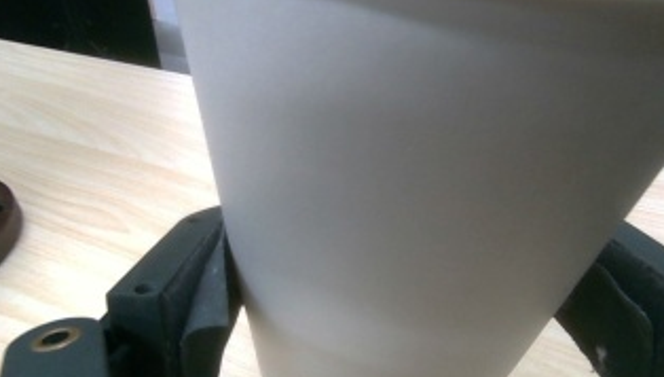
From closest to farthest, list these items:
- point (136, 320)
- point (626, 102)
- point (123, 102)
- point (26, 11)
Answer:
point (626, 102), point (136, 320), point (123, 102), point (26, 11)

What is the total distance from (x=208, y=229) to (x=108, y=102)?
0.967ft

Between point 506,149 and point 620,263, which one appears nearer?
point 506,149

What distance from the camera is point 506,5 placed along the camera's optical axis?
0.033 m

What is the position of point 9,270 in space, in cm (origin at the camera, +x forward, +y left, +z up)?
(20.3, 13.9, -3.5)

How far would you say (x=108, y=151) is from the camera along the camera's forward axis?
0.281 meters

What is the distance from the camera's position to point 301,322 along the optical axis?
6.9 centimetres

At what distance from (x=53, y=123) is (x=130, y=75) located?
0.274 feet

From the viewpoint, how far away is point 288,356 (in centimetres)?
7.9

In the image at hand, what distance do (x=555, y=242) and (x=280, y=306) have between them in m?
0.040

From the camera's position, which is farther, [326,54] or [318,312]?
[318,312]

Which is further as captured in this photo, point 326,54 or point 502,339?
point 502,339

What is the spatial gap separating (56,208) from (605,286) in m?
0.247

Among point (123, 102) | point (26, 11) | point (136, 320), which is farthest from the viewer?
point (26, 11)

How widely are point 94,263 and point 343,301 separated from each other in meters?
0.178

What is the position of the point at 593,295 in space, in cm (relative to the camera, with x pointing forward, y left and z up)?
(7.8, -4.6, -1.9)

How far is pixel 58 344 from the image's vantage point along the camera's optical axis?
0.060 m

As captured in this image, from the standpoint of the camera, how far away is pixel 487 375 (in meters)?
0.075

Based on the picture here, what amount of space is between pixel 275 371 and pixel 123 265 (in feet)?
0.453

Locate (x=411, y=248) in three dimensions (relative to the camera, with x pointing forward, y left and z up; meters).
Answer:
(0.051, -0.009, -0.007)

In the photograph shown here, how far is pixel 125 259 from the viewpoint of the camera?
0.204 m

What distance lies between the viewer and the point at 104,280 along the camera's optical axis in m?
0.195

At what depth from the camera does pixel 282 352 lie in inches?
3.16
